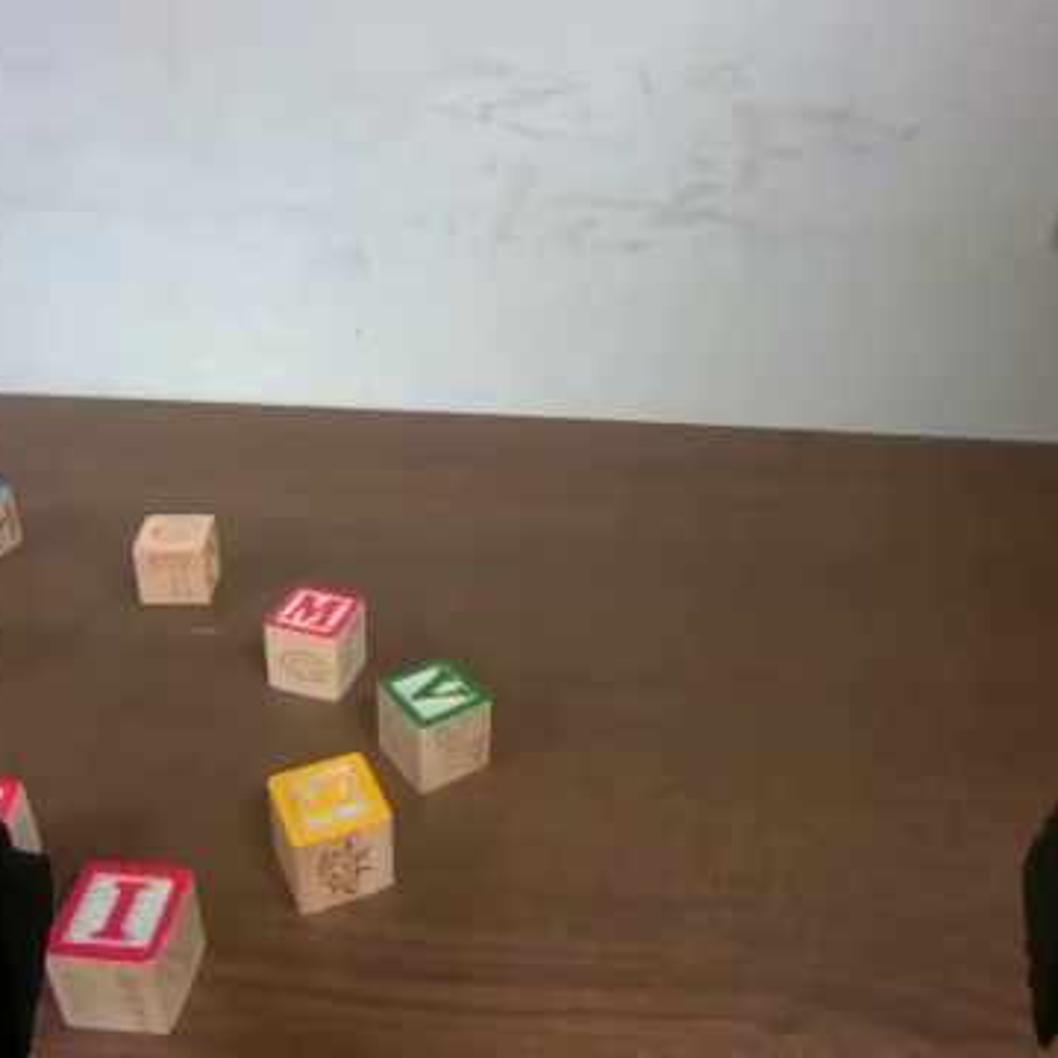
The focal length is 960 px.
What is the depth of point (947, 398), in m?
0.614
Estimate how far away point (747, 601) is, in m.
0.447
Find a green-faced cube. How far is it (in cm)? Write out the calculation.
Location: (433, 703)
Edge pixels: (413, 671), (460, 778)
Span in the image = sqrt((460 - 413)**2 + (778 - 671)**2) = 117 px
Physical span ~ 4.1 cm
Distance from the camera = focal length * physical span / span in the image = 960 * 4.1 / 117 = 33.6 cm
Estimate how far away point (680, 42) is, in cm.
51.6
